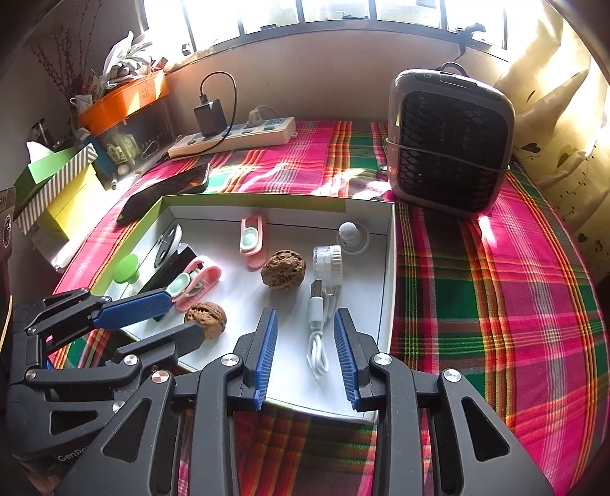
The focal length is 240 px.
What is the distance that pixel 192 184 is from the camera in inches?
10.97

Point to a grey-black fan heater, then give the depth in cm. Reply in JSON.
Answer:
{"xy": [450, 143], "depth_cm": 14.6}

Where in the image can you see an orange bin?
(122, 101)

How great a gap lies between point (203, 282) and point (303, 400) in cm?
11.6

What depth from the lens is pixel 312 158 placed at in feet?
0.993

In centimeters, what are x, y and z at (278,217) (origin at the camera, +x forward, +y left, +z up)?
(20.6, 2.3, 3.4)

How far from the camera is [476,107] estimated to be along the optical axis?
11.4 centimetres

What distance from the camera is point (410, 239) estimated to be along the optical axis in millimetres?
187

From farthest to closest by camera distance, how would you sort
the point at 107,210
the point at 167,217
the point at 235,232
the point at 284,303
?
the point at 107,210
the point at 167,217
the point at 235,232
the point at 284,303

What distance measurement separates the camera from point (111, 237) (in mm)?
260

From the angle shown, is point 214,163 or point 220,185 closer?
point 220,185

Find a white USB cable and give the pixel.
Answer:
[317, 332]

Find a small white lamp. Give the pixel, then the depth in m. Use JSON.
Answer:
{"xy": [326, 263], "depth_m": 0.150}

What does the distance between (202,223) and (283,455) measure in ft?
0.734

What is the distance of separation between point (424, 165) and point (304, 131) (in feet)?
0.903

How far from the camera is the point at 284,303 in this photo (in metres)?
0.163

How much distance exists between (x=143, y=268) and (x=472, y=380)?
300 millimetres

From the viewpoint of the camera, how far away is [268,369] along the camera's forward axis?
0.288ft

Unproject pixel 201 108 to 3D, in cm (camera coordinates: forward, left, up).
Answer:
(33.1, 18.4, 26.2)

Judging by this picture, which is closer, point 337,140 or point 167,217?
point 167,217

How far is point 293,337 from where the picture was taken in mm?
145
